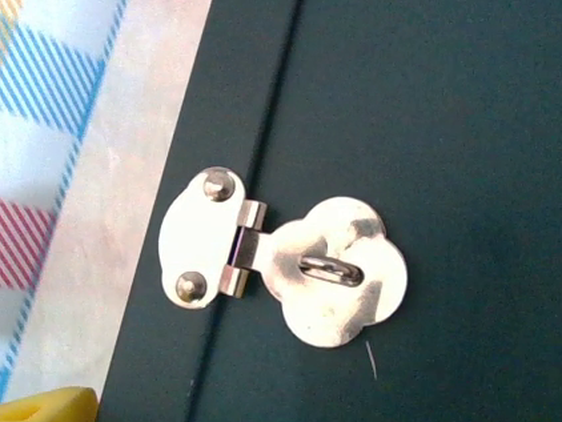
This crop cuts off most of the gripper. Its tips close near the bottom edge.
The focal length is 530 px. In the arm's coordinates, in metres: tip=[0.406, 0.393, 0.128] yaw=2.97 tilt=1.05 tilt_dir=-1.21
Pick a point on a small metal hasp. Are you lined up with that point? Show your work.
Small metal hasp: pixel (333, 269)
Spot straight below the gripper: (319, 409)
Gap right in the picture ≈ 0.014 m
Gap up in the picture ≈ 0.021 m
Picture right, in the arm's axes = (cos(yaw), sin(yaw)) = (cos(2.97), sin(2.97)) = (-0.985, 0.171)
Picture up, in the arm's axes = (-sin(yaw), cos(yaw)) = (-0.171, -0.985)
Move = gap right × picture right + gap up × picture up = 0.014 × (-0.985, 0.171) + 0.021 × (-0.171, -0.985) = (-0.017, -0.018) m
Goal = tip + move = (0.406, 0.393) + (-0.017, -0.018) = (0.389, 0.375) m
Length of the move = √((-0.017)² + (-0.018)²) = 0.025 m
Lined up (within 0.02 m)? 0.025 ≥ 0.02, so no
